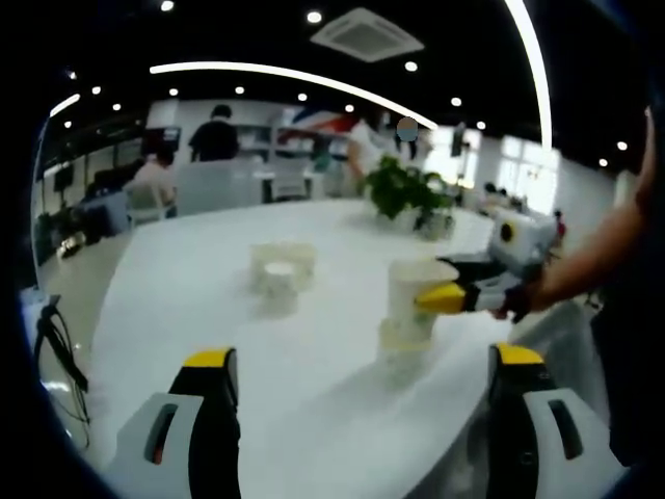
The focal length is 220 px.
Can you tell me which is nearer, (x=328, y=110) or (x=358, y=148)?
(x=358, y=148)

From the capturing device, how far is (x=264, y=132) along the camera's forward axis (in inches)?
172.76

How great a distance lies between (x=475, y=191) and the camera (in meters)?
4.92

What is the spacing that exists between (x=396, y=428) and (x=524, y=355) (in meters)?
0.20

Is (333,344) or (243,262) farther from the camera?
(243,262)

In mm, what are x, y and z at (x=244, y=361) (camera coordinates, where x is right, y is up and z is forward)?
(-158, -151, 265)

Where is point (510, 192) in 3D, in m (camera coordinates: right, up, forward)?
(3.793, 1.528, 4.241)

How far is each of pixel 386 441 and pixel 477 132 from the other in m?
6.37

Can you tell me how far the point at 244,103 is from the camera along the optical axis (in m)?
3.78

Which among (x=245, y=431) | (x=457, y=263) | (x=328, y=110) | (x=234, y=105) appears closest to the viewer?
(x=245, y=431)

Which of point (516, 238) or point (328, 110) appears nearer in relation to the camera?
point (516, 238)

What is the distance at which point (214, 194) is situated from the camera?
0.94m

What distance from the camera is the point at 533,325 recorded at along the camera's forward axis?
379mm

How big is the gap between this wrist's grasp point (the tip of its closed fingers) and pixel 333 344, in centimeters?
22.5

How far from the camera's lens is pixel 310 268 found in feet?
1.41

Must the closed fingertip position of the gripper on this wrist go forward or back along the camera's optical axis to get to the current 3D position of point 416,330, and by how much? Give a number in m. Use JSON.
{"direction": "forward", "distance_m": 0.099}

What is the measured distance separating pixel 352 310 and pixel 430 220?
23.50 inches

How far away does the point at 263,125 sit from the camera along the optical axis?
14.110 ft

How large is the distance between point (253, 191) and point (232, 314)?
0.93 m

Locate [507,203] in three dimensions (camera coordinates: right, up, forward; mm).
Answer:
(2808, 964, 3274)

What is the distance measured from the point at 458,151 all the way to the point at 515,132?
3.92 metres

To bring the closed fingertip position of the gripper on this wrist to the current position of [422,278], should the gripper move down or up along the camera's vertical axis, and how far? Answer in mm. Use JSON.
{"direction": "up", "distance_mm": 29}

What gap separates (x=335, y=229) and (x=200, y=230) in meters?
0.55

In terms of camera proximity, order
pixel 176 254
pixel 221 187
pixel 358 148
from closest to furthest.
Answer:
pixel 176 254
pixel 221 187
pixel 358 148

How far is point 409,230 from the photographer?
3.153 ft

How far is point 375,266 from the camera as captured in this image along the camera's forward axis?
1.971 ft

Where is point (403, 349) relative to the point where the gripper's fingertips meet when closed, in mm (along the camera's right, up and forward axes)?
(59, -56, 107)
